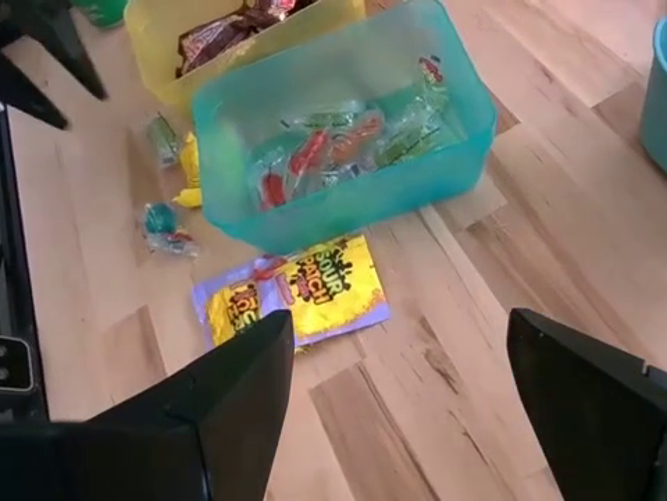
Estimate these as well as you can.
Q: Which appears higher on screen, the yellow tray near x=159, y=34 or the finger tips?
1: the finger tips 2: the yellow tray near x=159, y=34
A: 2
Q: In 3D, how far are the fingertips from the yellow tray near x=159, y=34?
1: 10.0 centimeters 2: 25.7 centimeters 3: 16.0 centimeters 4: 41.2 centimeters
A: 4
